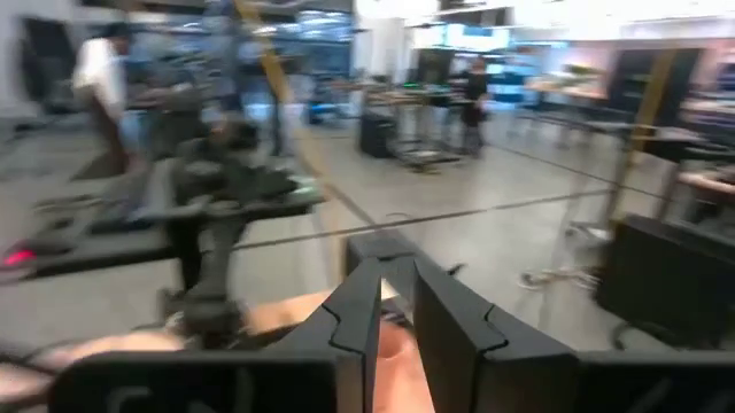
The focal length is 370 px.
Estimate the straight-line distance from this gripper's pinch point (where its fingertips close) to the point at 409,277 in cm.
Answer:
119.5

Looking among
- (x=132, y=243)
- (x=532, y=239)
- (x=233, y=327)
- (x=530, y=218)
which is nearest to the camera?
(x=233, y=327)

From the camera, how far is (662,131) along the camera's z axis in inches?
100.90

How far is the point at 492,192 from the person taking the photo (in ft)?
13.632

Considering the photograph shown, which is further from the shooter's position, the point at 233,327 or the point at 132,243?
the point at 132,243

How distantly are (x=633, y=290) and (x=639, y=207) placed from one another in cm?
169.5

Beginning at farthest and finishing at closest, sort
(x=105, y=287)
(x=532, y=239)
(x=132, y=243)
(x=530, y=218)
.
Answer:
(x=530, y=218), (x=532, y=239), (x=105, y=287), (x=132, y=243)

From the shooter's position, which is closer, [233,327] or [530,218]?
[233,327]

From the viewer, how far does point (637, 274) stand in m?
2.088

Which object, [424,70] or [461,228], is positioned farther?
[424,70]

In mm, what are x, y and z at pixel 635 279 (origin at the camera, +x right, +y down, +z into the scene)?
(1537, 394, 2103)

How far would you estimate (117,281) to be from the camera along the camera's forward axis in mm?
2242

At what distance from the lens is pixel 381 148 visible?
5.061m

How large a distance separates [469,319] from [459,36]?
5761 mm

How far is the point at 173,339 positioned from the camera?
720 mm

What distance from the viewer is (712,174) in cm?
222.7

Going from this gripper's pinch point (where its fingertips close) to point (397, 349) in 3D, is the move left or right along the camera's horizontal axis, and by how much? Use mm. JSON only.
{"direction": "right", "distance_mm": 40}

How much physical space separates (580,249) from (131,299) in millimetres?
3195

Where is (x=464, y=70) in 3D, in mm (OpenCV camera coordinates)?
(1296, -1807, 4838)

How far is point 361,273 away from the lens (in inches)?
3.73

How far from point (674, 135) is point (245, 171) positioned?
121.42 inches

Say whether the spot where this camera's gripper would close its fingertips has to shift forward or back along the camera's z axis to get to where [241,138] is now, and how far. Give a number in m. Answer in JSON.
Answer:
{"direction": "forward", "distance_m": 0.424}

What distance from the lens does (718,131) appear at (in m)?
2.553

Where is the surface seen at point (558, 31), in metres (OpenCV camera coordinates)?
(2.330, -2.142, 4.454)

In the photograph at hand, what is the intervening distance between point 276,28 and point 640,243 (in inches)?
173.37

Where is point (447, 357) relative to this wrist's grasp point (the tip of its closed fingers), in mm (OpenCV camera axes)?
(7, 12, -31)

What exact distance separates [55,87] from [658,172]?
21.634 feet
